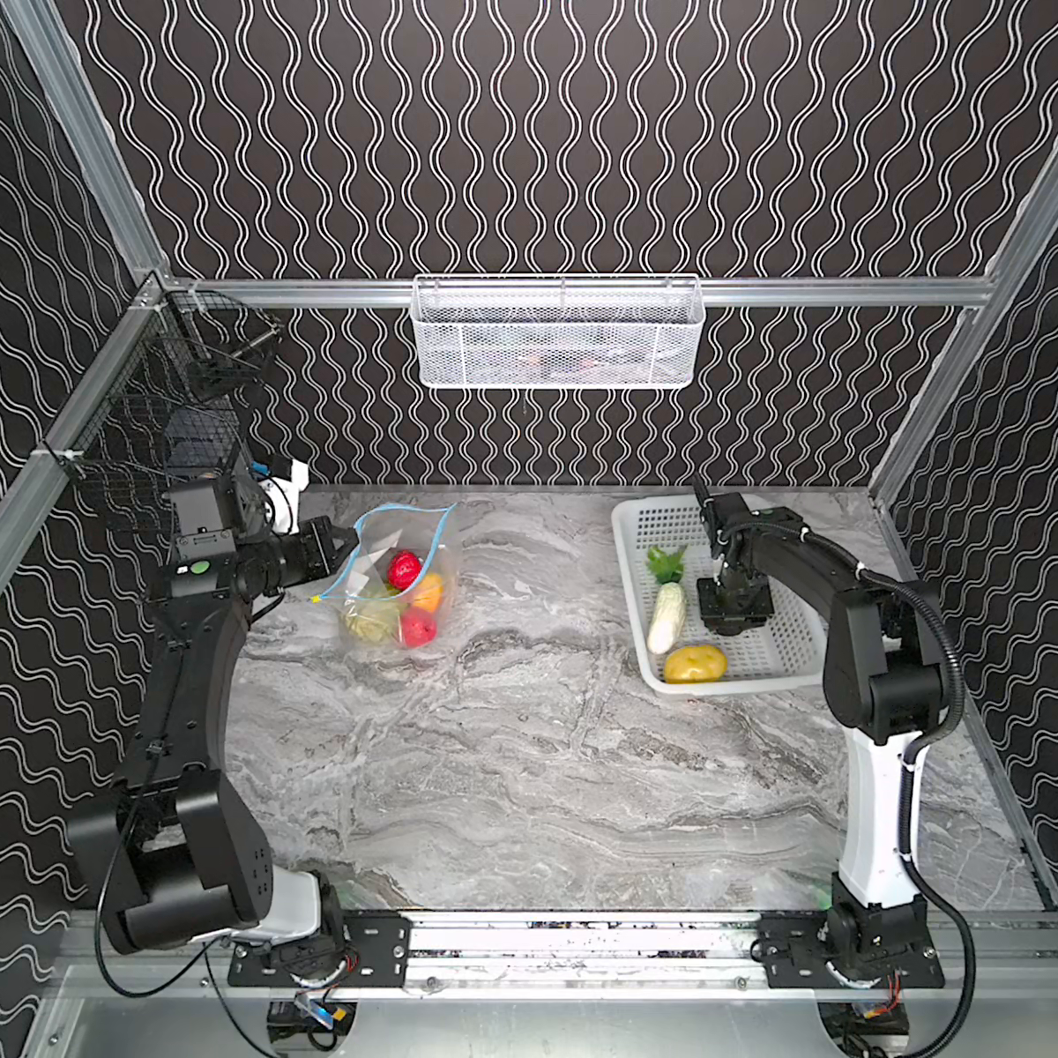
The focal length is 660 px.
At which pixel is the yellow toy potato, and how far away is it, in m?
(688, 665), 0.935 m
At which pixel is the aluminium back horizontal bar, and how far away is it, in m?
(181, 294), 0.926 m
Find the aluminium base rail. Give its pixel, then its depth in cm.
(175, 973), 43.5 cm
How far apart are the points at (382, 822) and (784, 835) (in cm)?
52.0
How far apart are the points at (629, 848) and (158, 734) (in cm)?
59.2
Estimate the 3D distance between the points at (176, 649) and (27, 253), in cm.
51.9
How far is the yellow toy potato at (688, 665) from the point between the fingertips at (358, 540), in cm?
48.5
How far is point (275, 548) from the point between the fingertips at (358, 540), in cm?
13.3
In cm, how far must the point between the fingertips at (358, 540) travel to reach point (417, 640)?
21.0
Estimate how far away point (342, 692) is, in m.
0.975
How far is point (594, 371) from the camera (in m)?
0.918
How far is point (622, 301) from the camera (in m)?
0.934
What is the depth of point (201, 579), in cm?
57.1
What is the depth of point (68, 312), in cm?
77.7
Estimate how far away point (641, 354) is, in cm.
97.3
